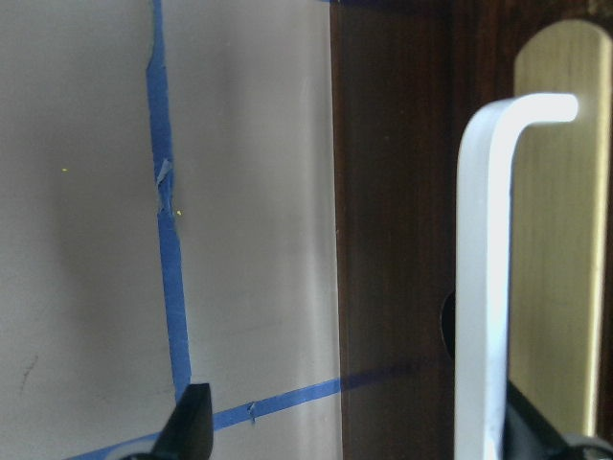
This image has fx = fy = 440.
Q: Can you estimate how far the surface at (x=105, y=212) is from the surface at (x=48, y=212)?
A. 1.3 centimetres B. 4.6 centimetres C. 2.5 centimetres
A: C
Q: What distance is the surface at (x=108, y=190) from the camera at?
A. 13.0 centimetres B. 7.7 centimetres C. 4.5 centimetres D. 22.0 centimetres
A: D
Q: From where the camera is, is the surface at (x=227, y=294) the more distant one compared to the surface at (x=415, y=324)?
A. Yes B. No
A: A
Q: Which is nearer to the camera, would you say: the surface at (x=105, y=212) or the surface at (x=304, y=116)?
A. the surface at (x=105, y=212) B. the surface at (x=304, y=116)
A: A
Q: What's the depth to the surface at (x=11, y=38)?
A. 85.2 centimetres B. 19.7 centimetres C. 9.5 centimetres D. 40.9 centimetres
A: B
